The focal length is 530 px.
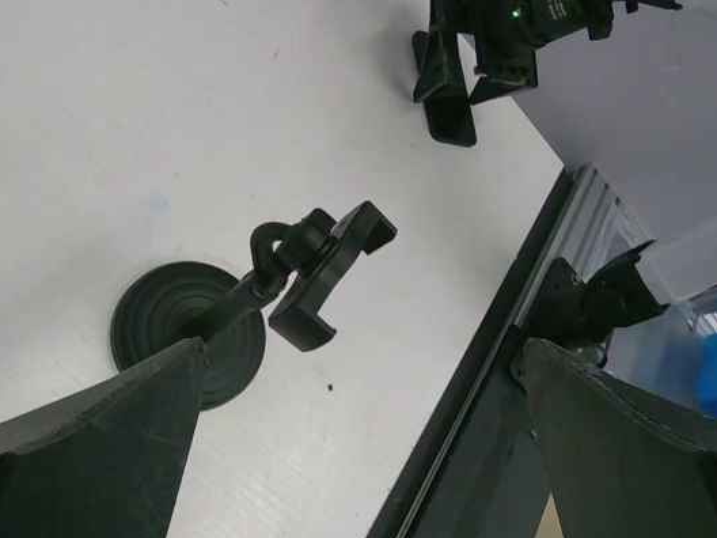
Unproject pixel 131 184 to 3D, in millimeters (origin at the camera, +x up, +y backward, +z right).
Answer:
(64, -410, -173)

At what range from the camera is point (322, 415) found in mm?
438

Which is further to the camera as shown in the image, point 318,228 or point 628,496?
point 318,228

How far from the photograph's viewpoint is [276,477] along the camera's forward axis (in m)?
0.400

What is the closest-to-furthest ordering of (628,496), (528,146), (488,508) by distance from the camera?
1. (628,496)
2. (488,508)
3. (528,146)

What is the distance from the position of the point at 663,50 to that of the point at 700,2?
286 mm

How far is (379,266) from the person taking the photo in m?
0.519

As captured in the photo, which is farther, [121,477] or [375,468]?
[375,468]

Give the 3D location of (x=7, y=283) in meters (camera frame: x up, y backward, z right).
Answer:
(-0.009, -0.345, -0.226)

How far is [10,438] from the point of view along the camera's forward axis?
0.081 meters

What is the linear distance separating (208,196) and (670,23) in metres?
0.578

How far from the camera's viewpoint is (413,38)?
0.652m

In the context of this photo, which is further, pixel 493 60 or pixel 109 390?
pixel 493 60

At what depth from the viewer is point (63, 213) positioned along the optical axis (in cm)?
37.6

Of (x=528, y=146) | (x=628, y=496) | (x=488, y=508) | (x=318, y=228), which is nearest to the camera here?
(x=628, y=496)

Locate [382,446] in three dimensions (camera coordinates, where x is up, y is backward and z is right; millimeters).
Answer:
(-155, -460, 21)

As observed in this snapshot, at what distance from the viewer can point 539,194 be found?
70.7 centimetres

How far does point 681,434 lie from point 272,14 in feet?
1.826

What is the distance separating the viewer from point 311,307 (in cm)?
22.0

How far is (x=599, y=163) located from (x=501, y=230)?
26.1cm

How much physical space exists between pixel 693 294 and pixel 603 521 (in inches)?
18.03

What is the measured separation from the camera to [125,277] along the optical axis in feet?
1.266

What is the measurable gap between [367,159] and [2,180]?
1.044ft
